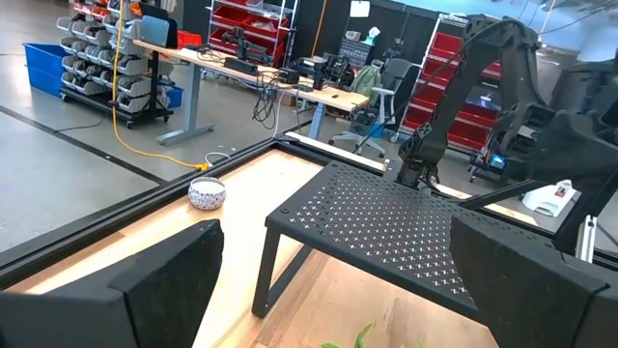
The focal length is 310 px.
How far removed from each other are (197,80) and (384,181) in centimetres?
275.3

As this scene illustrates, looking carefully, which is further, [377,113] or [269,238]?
[377,113]

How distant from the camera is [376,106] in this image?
10.968ft

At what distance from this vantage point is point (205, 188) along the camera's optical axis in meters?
0.531

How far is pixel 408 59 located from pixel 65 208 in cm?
391.1

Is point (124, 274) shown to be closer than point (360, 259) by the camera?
Yes

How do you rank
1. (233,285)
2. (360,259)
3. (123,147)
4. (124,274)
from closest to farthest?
(124,274) → (360,259) → (233,285) → (123,147)

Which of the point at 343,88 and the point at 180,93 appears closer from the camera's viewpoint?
the point at 343,88

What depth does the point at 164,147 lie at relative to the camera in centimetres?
263.3

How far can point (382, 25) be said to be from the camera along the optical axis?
425.0 cm

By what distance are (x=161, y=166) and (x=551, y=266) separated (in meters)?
2.545

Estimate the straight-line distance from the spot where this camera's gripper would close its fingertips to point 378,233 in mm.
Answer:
235

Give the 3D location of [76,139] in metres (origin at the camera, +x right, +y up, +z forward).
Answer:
(-1.801, 0.284, 2.371)

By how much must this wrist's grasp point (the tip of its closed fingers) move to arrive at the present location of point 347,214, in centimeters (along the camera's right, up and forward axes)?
(3.0, -2.3, 24.2)

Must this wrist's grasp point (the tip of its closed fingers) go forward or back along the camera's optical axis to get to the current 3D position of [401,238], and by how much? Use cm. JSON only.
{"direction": "forward", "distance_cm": 22.6}

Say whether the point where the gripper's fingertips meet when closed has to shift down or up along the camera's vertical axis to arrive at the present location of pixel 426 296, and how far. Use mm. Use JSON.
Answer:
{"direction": "down", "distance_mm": 86}

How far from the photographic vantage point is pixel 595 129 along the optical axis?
0.988 feet

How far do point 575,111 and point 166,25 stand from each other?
2644mm

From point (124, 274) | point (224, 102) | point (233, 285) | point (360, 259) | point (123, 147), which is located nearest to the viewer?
point (124, 274)

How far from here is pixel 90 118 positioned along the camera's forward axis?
9.038ft

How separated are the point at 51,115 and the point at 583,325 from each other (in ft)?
11.350

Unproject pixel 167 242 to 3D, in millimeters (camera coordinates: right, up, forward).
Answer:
(-38, -17, 82)

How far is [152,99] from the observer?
2.938 meters

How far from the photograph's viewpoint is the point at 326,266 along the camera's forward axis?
47.8 cm

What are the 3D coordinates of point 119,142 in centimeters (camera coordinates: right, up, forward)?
(-155.1, 27.5, 250.0)

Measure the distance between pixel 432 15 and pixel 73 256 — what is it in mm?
4468

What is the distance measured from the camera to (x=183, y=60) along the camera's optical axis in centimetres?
228.0
